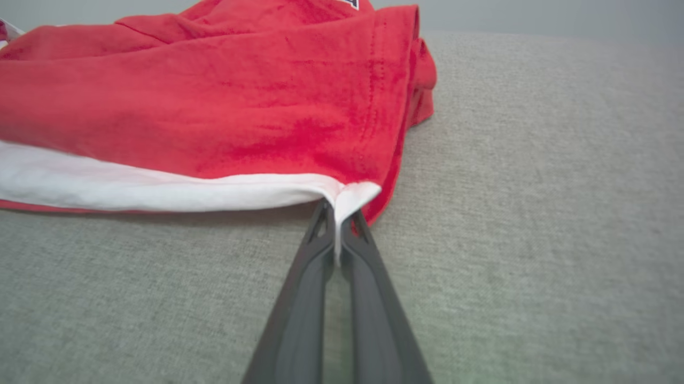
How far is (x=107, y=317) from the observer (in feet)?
0.32

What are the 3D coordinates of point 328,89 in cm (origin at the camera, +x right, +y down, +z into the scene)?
(-0.6, -4.6, 11.9)

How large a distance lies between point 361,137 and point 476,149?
0.07 meters

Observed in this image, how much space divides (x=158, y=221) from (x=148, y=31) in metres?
0.11

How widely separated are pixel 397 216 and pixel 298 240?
44 mm

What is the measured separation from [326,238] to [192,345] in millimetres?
63

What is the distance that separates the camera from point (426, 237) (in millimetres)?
108

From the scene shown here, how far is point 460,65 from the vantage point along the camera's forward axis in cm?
20.1

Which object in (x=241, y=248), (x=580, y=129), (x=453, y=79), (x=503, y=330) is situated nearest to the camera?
(x=503, y=330)

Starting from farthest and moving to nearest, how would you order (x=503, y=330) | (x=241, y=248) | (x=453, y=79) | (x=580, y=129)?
(x=453, y=79) → (x=580, y=129) → (x=241, y=248) → (x=503, y=330)

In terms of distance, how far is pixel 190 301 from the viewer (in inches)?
3.86

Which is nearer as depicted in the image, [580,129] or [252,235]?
[252,235]

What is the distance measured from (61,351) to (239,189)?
0.294ft

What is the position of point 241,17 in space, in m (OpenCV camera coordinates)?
(-0.054, -0.094, 0.140)

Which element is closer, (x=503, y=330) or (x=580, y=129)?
(x=503, y=330)

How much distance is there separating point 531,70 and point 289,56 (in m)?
0.18

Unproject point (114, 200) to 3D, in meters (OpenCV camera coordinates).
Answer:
(-0.104, 0.005, 0.117)

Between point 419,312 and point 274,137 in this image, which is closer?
point 419,312

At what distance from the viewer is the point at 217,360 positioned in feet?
0.28

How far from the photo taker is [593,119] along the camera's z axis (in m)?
0.15

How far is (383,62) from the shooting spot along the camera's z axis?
0.11 metres

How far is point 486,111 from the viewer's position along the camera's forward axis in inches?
6.23

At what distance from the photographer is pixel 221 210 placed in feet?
0.40
